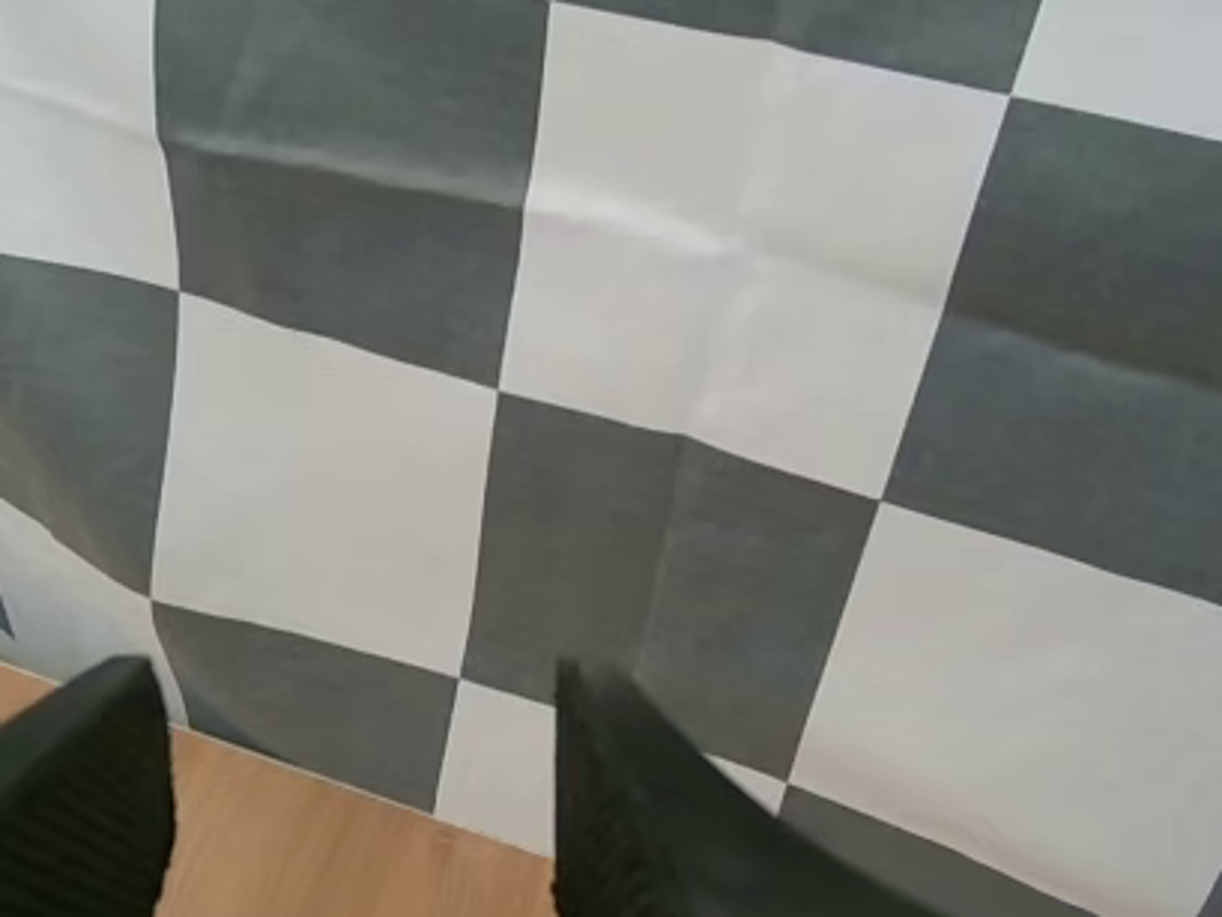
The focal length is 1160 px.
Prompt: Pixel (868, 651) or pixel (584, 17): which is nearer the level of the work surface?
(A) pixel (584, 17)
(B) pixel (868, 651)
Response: B

